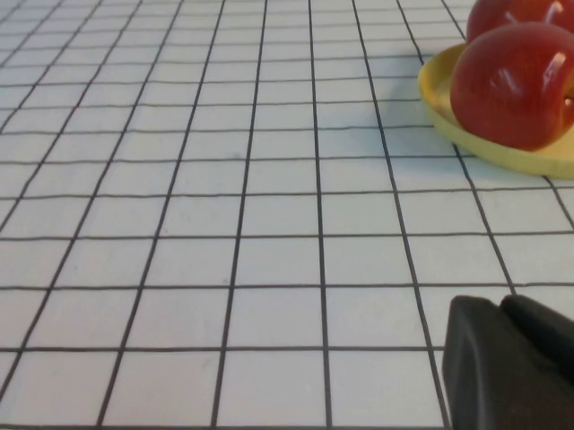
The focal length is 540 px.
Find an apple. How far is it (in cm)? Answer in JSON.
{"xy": [513, 76], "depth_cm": 32.5}
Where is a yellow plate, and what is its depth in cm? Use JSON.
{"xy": [552, 160], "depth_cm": 33.1}
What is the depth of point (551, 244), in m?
0.30
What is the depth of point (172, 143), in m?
0.40
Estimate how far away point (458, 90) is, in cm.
35.5
